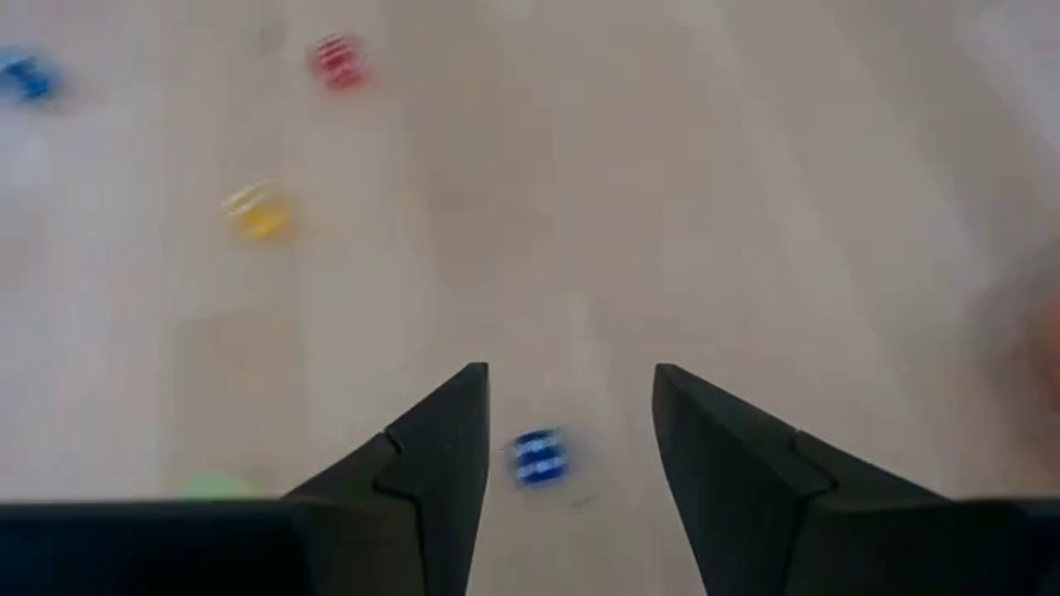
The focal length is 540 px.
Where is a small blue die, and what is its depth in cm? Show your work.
Pixel: (535, 459)
Endpoints: (539, 431), (542, 484)
Span in pixels = sqrt((542 - 539)**2 + (484 - 431)**2) = 53 px
Actual span ~ 1.5 cm
Depth = focal length * actual span / span in pixels = 540 * 1.5 / 53 = 15.3 cm
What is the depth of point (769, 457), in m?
0.068
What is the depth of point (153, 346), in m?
0.180
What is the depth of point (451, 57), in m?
0.223
